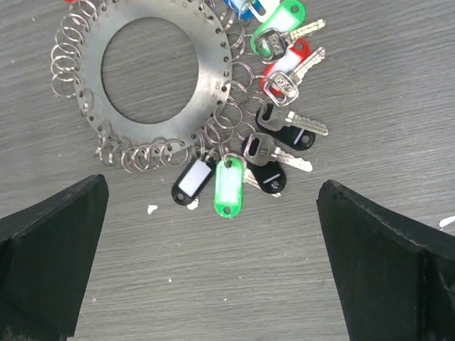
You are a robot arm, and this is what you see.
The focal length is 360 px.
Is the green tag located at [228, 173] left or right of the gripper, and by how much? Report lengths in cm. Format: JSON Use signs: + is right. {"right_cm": 1.2}
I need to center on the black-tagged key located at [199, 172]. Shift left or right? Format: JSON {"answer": "left"}
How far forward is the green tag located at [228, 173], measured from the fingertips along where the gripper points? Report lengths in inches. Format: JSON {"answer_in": 3.3}
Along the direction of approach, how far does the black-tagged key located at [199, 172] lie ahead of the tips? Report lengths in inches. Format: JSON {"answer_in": 3.4}
